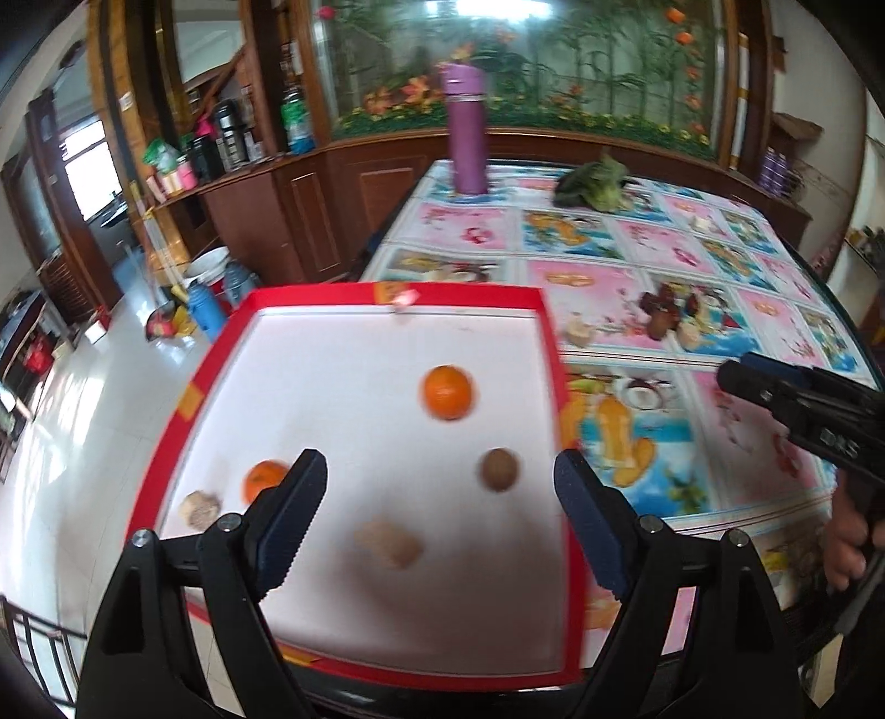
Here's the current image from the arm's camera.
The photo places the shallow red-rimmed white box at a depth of 25cm.
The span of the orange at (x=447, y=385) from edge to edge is 3cm.
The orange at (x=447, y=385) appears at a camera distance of 20cm.
